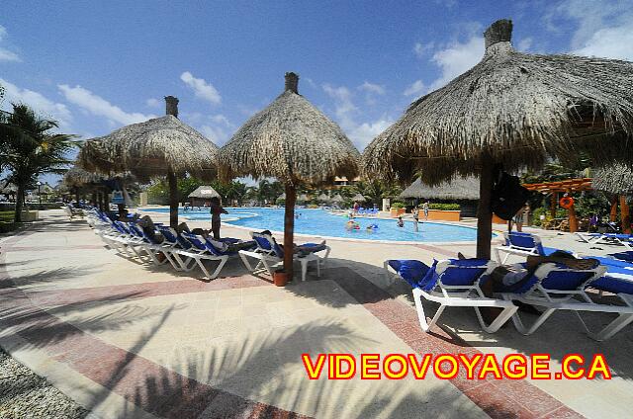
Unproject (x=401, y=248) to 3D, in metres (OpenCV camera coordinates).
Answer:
(2.83, 1.31, 8.84)

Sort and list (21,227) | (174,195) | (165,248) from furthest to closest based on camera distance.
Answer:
(21,227)
(174,195)
(165,248)

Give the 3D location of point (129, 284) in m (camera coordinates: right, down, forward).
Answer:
(-3.45, 1.37, 4.86)

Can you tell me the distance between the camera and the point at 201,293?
14.7 ft

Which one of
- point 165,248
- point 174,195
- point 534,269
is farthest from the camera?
point 174,195

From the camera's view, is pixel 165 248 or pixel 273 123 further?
pixel 165 248

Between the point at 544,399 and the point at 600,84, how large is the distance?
3.47m

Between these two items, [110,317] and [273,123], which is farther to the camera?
[273,123]

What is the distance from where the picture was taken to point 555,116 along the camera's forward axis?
9.30 feet

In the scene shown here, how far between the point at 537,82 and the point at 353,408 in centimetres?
410

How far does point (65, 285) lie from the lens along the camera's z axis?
15.5 ft

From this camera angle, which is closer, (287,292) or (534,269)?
(534,269)

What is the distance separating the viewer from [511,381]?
7.93 feet

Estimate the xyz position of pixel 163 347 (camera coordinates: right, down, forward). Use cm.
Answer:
(-166, 150, 286)

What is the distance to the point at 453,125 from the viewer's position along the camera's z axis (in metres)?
3.40

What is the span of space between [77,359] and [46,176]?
2302 centimetres

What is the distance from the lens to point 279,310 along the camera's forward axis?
385 centimetres

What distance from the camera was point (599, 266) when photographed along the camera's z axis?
3.12 m

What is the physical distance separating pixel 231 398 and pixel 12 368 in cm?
216

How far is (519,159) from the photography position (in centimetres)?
526

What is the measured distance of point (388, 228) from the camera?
18750 mm

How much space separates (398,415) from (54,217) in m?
25.4

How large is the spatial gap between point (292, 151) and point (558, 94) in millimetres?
3437
